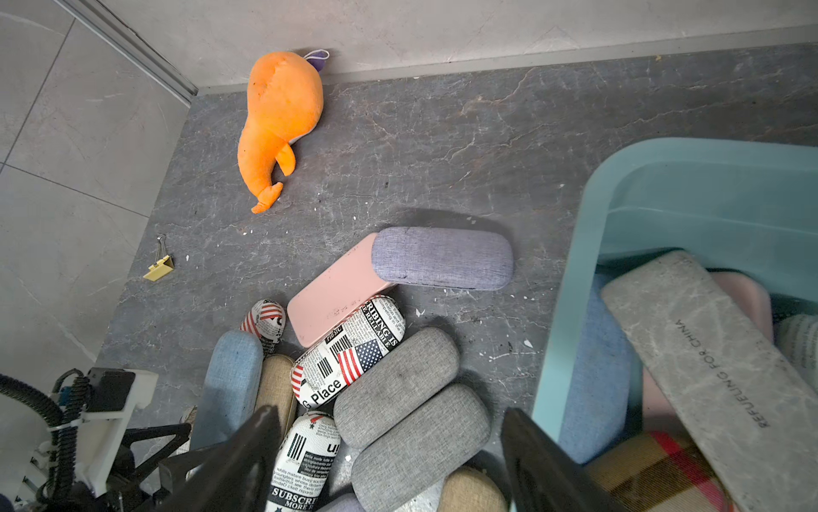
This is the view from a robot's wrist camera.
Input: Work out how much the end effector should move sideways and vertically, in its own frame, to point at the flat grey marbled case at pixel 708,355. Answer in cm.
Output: Right 21.4 cm and down 5.6 cm.
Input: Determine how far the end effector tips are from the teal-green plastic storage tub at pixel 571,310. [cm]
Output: 11.4 cm.
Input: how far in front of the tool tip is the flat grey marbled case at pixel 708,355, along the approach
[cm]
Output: 8.6 cm.
